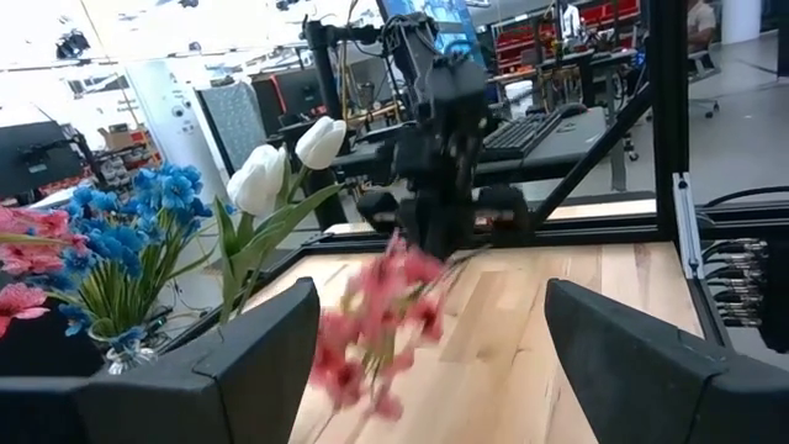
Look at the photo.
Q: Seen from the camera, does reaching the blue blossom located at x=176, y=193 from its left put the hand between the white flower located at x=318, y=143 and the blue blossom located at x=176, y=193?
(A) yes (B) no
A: B
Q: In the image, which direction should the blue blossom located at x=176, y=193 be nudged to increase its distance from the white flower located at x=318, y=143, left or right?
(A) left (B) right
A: A
